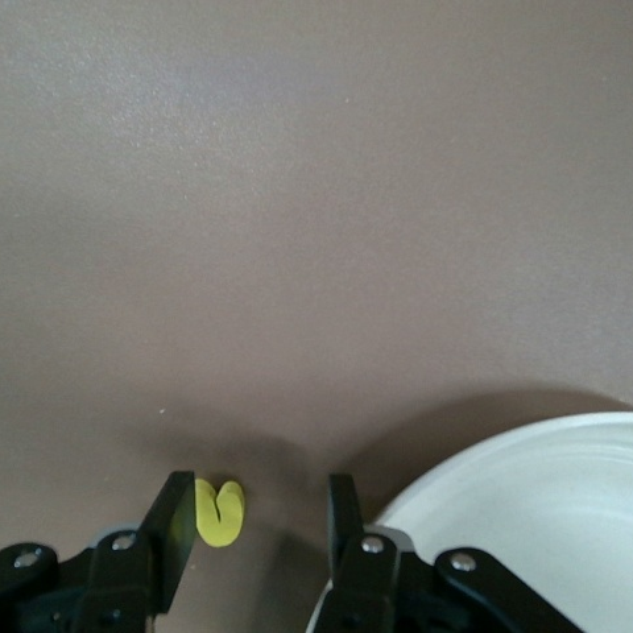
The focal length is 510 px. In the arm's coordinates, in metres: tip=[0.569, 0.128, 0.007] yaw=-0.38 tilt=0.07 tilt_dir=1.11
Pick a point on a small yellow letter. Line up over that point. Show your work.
Small yellow letter: pixel (218, 512)
Spot straight below the gripper: (265, 489)
Offset right in the image: about -0.016 m
Offset up in the image: about -0.006 m
Image right, in the arm's axes = (cos(yaw), sin(yaw)) = (cos(-0.38), sin(-0.38)) = (0.929, -0.371)
Image up, in the arm's axes = (-sin(yaw), cos(yaw)) = (0.371, 0.929)
Move = offset right * image right + offset up * image up = -0.016 * (0.929, -0.371) + (-0.006) * (0.371, 0.929) = (-0.017, 0.000) m
Goal = tip + move = (0.569, 0.128) + (-0.017, 0.000) = (0.552, 0.128) m
Distance to move = sqrt((-0.017)^2 + 0.000^2) = 0.017 m
Lined up before moving (within 0.02 m)? 0.017 < 0.02, so yes
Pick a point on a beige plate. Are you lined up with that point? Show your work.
Beige plate: pixel (558, 516)
Spot straight below the gripper: (265, 489)
Offset right in the image: about 0.101 m
Offset up in the image: about -0.009 m
Image right, in the arm's axes = (cos(yaw), sin(yaw)) = (cos(-0.38), sin(-0.38)) = (0.929, -0.371)
Image up, in the arm's axes = (-sin(yaw), cos(yaw)) = (0.371, 0.929)
Move = offset right * image right + offset up * image up = 0.101 * (0.929, -0.371) + (-0.009) * (0.371, 0.929) = (0.090, -0.046) m
Goal = tip + move = (0.569, 0.128) + (0.090, -0.046) = (0.659, 0.082) m
Distance to move = sqrt(0.090^2 + (-0.046)^2) = 0.101 m
Lined up (within 0.02 m)? 0.101 >= 0.02, so no
